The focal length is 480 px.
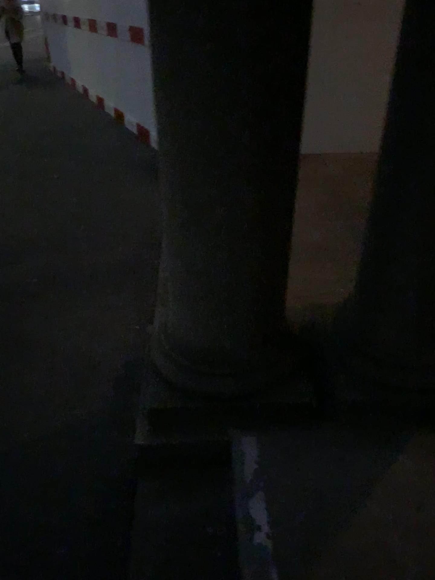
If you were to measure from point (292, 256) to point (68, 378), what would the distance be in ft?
4.32

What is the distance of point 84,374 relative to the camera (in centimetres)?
215

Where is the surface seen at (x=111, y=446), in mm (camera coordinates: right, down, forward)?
(-395, 608, 1795)

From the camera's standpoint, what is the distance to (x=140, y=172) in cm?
457

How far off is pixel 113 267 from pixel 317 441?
1.80 metres

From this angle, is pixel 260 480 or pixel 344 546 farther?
pixel 260 480

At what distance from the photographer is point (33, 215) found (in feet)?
12.2

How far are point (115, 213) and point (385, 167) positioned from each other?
262 centimetres

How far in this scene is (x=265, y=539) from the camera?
4.34 feet

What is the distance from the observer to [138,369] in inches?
84.7

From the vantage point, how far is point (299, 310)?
2064mm

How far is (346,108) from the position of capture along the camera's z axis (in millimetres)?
3895

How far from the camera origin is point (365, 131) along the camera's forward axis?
3984 millimetres

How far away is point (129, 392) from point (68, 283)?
105 cm

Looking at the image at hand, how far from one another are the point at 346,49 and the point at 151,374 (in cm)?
311

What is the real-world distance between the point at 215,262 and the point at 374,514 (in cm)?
86

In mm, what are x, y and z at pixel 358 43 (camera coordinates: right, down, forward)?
(1076, -1832, 3654)

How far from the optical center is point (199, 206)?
4.35 feet

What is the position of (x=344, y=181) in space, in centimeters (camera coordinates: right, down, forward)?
(94, -75, 352)
